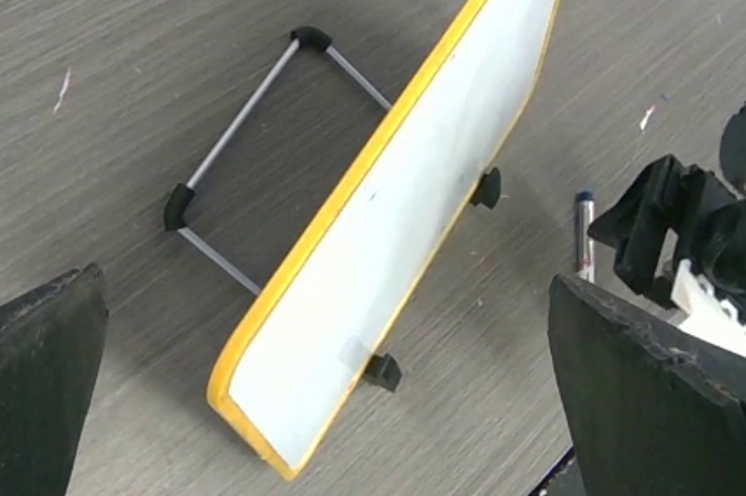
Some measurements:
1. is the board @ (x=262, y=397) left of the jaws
Yes.
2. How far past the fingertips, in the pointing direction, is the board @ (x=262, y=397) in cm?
About 3.8 cm.
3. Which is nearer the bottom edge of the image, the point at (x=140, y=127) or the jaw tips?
The jaw tips.
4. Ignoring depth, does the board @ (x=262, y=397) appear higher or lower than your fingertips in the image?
Lower.
